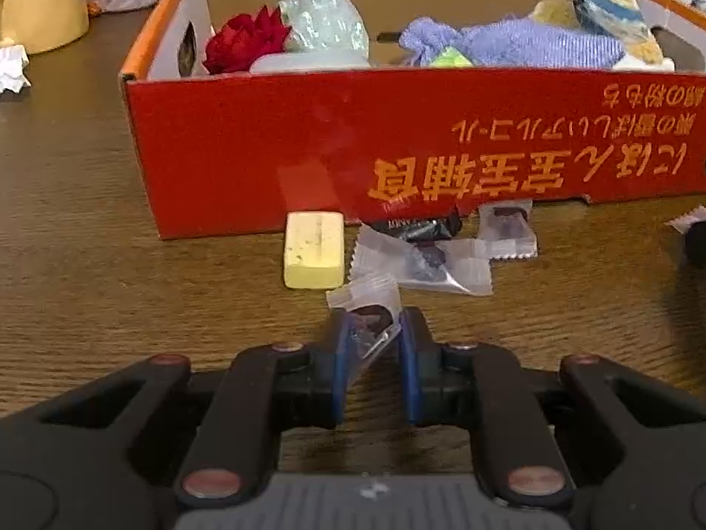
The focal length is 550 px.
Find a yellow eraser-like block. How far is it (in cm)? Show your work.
Pixel: (314, 236)
Opposite edges: (284, 250), (343, 250)
Size in the image = 343 − 284 = 59 px
Real size ≈ 2.1 cm
Distance = focal length × real size / size in the image = 550 × 2.1 / 59 = 19.6 cm
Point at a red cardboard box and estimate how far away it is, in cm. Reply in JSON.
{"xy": [237, 152], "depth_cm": 19.6}
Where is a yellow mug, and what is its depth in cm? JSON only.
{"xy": [31, 2], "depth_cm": 37.4}
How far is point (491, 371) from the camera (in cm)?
9.2
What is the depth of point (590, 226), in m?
0.236
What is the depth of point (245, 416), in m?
0.075
